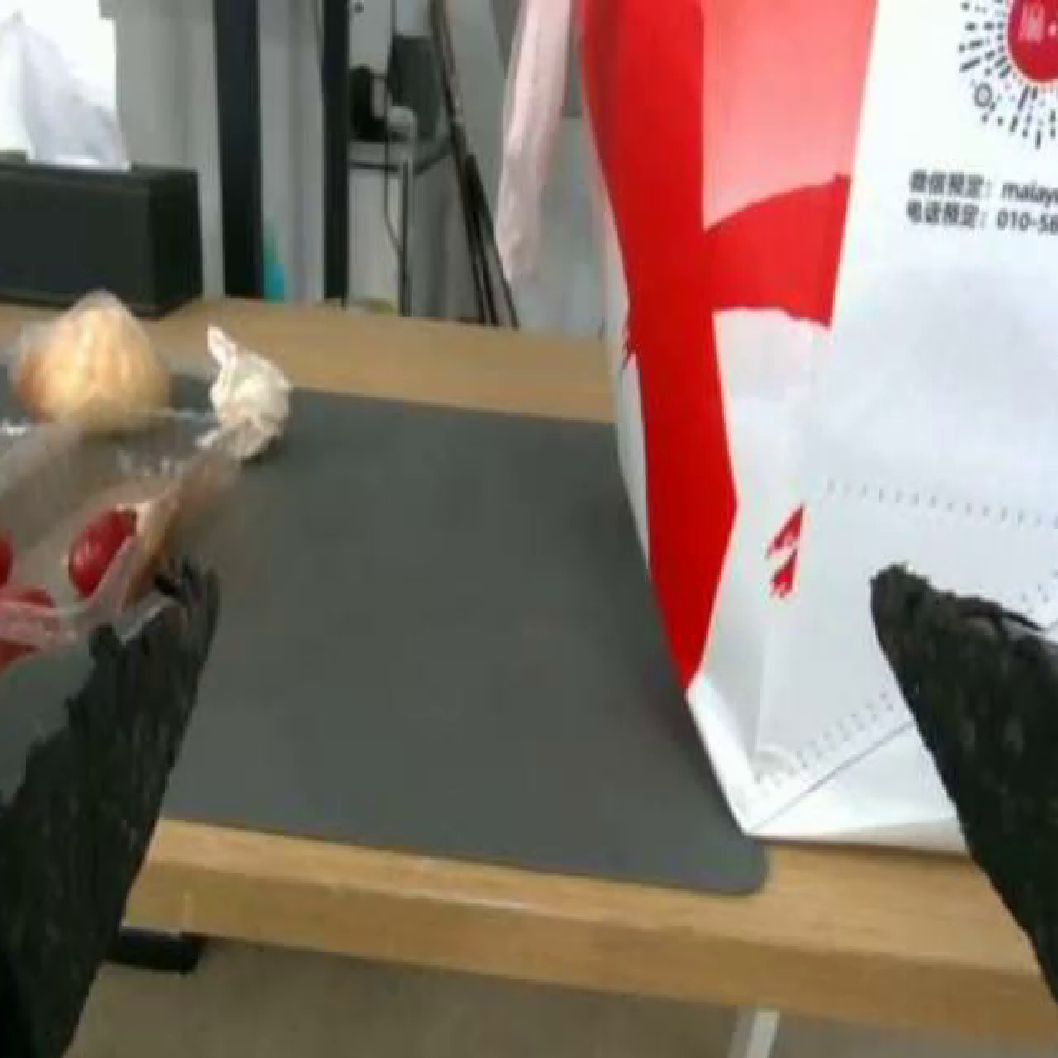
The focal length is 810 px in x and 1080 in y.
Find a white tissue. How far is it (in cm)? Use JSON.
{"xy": [248, 394], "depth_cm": 51.6}
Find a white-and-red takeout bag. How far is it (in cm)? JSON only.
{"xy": [943, 262], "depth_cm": 23.2}
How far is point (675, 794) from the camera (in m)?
0.30
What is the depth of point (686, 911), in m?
0.26
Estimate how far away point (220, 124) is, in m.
0.95
